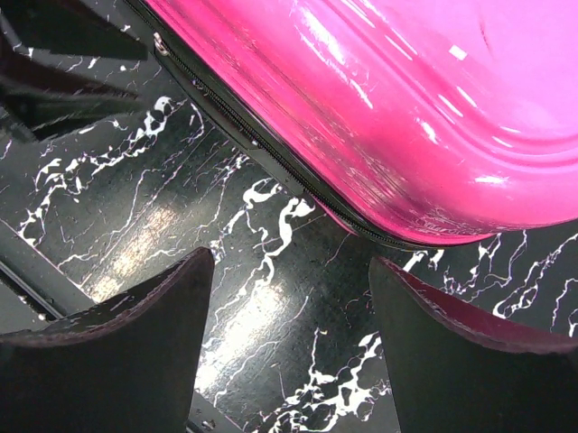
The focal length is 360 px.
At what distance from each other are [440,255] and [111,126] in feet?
1.143

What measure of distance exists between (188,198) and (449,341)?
0.309 meters

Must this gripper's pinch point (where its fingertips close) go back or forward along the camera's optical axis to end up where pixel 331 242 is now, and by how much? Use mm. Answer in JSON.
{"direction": "forward", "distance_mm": 191}

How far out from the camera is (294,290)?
33.9 cm

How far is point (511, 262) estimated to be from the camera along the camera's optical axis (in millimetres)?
333

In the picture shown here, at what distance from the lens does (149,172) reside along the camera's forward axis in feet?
1.149

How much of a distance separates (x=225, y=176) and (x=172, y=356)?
26.1 centimetres

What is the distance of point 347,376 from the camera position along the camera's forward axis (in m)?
0.332

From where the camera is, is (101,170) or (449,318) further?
(101,170)

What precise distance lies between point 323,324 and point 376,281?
0.695ft

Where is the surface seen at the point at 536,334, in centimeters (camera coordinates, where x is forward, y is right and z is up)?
(6.9, 4.8, -2.2)

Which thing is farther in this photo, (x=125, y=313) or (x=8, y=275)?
(x=8, y=275)

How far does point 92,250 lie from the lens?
34.8 centimetres

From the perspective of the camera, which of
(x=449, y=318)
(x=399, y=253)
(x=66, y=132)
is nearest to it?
(x=449, y=318)

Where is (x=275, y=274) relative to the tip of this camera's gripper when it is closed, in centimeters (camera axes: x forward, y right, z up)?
(19.1, -1.4, -3.3)

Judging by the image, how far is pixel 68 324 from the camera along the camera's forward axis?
3.23 inches

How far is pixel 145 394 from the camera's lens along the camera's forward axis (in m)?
0.084

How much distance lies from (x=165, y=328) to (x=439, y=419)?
2.86 inches

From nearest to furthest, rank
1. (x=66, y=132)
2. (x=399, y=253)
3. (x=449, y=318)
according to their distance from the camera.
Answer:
(x=449, y=318) < (x=66, y=132) < (x=399, y=253)

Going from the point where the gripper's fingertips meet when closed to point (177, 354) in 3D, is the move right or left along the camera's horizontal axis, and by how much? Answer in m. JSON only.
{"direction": "left", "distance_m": 0.033}

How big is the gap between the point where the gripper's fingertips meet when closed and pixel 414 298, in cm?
6.3

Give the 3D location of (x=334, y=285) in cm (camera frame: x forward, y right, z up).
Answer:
(33.8, 4.0, -6.2)

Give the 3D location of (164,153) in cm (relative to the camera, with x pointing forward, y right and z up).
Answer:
(35.1, -12.7, 6.6)

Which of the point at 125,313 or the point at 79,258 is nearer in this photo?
the point at 125,313

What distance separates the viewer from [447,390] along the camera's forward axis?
0.075m

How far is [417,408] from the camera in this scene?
0.094 metres

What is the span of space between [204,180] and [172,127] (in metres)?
0.064
